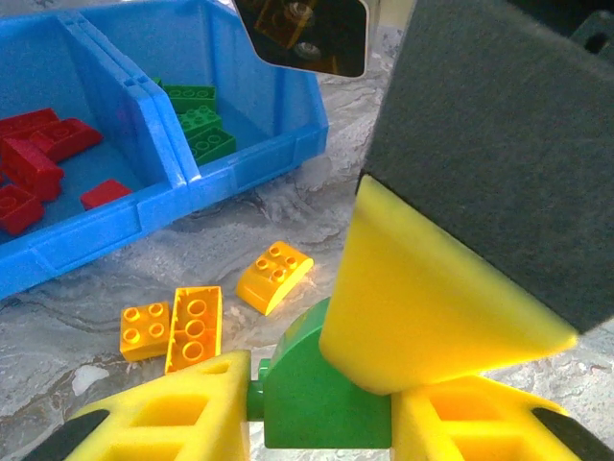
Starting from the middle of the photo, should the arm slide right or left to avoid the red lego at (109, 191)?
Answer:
right
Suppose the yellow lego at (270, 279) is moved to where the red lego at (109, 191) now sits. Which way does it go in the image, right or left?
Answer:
left
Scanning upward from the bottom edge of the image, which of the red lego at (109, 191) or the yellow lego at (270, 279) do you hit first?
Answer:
the yellow lego
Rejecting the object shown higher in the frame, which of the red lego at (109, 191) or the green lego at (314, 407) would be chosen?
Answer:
the green lego
